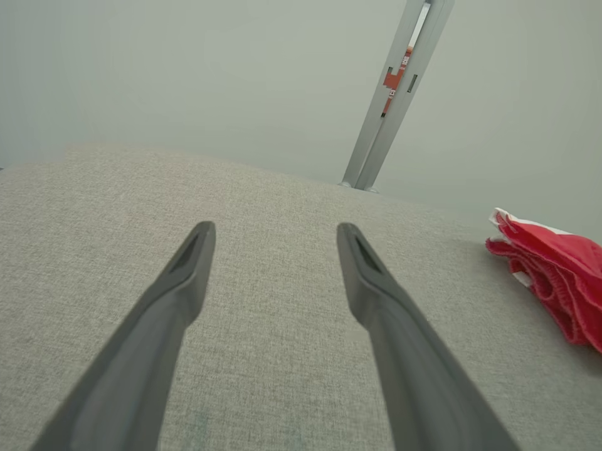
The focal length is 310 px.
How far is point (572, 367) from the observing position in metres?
0.249

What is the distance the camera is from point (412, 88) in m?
0.635

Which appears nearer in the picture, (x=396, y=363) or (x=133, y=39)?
(x=396, y=363)

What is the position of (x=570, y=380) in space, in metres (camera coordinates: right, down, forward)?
(0.197, 0.114, 0.237)

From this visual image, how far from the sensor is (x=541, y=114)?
2.201ft

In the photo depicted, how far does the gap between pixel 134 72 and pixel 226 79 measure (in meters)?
0.197

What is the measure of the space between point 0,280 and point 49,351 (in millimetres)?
73

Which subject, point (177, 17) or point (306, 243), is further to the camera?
point (177, 17)

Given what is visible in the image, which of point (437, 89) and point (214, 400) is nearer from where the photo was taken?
point (214, 400)

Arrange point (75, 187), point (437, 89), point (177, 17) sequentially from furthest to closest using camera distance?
1. point (437, 89)
2. point (177, 17)
3. point (75, 187)

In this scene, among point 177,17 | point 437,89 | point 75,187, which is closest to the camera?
point 75,187

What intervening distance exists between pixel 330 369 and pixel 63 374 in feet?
0.498

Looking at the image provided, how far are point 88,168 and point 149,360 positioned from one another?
1.110 ft

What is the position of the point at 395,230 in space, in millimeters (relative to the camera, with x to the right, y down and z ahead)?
(103, 5, 349)

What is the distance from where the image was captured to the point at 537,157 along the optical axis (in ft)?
2.384

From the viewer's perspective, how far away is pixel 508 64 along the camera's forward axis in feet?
2.011

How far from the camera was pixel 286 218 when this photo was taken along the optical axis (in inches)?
12.35

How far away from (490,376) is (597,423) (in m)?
0.076

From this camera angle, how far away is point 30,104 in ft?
2.043

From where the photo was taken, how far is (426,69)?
616 millimetres

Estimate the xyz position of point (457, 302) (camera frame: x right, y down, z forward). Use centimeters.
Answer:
(13.2, 6.5, 27.4)

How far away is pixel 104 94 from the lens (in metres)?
0.619

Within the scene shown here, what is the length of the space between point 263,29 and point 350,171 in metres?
0.358
